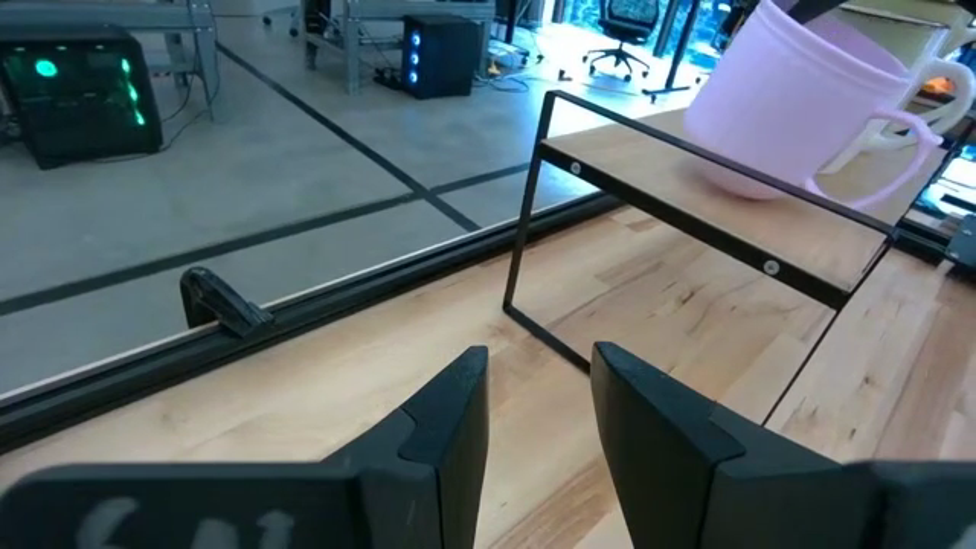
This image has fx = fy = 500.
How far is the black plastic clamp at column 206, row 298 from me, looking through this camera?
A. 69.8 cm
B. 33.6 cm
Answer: B. 33.6 cm
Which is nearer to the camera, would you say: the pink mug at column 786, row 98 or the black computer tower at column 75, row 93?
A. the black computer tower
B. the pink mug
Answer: B. the pink mug
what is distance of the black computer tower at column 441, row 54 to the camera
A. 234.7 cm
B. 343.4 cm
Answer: B. 343.4 cm
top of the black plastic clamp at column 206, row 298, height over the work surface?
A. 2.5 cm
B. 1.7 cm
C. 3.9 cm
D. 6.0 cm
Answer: C. 3.9 cm
